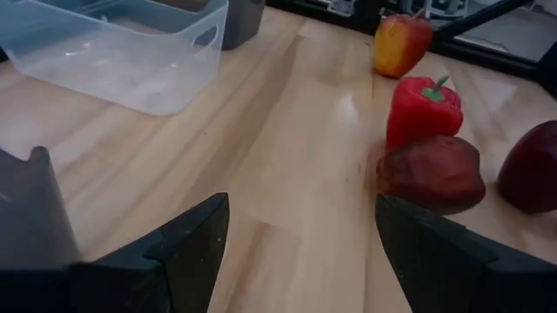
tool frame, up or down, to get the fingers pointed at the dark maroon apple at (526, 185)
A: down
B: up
A
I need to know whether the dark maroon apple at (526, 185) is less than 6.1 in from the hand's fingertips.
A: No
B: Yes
A
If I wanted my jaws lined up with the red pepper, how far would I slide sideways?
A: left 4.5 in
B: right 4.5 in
B
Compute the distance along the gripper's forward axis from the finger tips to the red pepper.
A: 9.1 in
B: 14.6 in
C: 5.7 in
C
